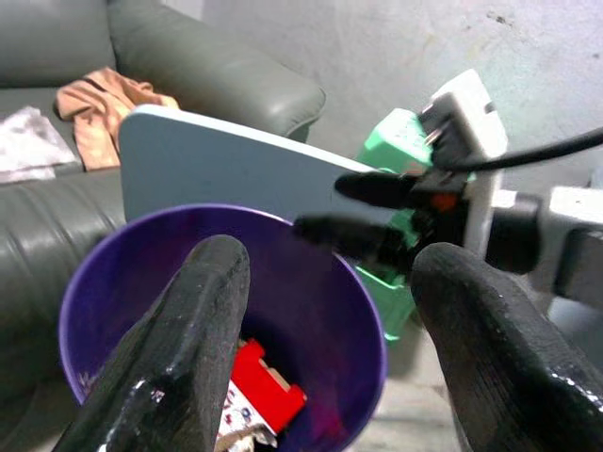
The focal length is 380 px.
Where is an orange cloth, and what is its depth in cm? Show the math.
Pixel: (97, 101)
Edges: (74, 134), (154, 93)
Apparent size = sqrt((154 - 74)^2 + (134 - 93)^2) = 90 px
Physical size: about 18.6 cm
Distance from the camera = focal length * physical size / apparent size = 380 * 18.6 / 90 = 78.5 cm
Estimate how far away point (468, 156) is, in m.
0.201
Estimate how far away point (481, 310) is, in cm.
6.9
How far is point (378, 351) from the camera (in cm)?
37.5
